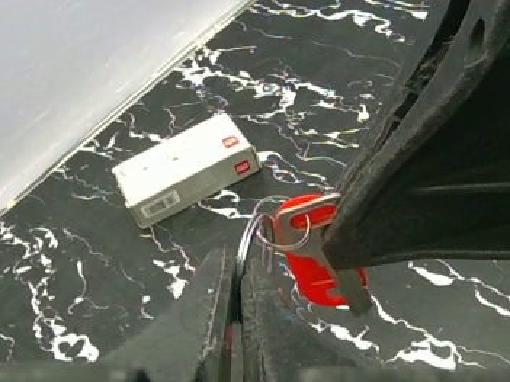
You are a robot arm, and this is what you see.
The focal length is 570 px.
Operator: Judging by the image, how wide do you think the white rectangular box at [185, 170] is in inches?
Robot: 2.4
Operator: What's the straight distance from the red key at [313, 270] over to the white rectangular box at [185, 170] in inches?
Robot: 11.9
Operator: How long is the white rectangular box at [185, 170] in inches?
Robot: 4.4
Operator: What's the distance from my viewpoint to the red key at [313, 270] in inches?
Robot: 7.0
